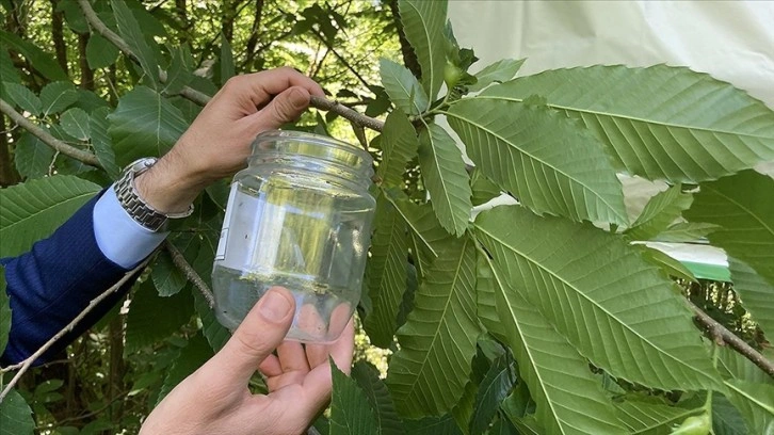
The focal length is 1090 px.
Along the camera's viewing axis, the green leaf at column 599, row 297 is 598 mm out.
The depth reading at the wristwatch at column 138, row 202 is 855 mm.
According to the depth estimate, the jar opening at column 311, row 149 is 728 mm from the camera.
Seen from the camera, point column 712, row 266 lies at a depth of 1153 mm.
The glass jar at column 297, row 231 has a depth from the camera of 750 mm.
